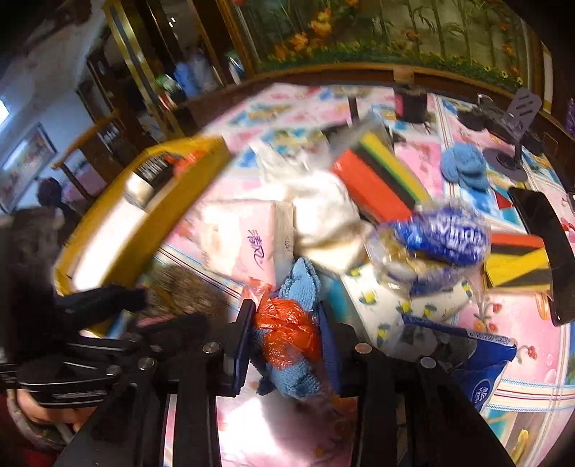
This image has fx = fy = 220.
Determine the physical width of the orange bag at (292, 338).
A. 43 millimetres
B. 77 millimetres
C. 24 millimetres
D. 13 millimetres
C. 24 millimetres
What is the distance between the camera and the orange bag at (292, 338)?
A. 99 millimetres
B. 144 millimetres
A. 99 millimetres
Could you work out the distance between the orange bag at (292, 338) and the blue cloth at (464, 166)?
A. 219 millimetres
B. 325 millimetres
A. 219 millimetres
